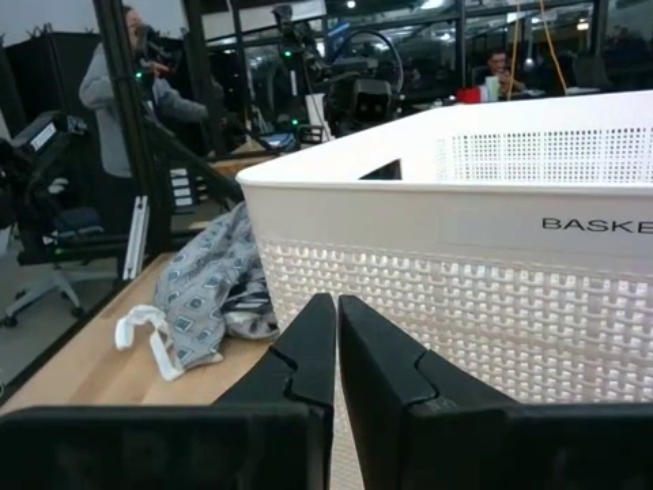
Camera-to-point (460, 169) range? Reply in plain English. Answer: That's 16.4 inches.
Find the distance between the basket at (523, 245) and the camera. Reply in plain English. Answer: It's roughly 6.5 inches from the lens.
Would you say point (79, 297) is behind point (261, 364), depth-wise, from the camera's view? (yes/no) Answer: Yes
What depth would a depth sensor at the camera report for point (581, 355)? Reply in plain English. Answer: About 6.8 inches from the camera.
